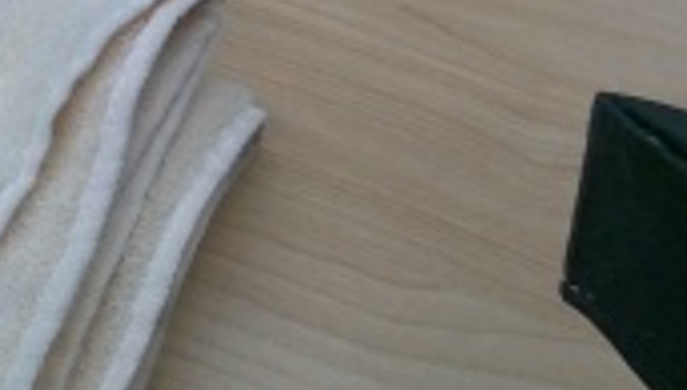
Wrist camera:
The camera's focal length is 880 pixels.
Q: Tell me the distance between the camera and the surface at (x=528, y=387).
A: Roughly 21.5 centimeters
Q: Depth to the surface at (x=592, y=387), please.
A: Roughly 21.7 centimeters
Q: Which has the lower depth value, the surface at (x=431, y=150) or the surface at (x=226, y=383)?
A: The surface at (x=226, y=383)
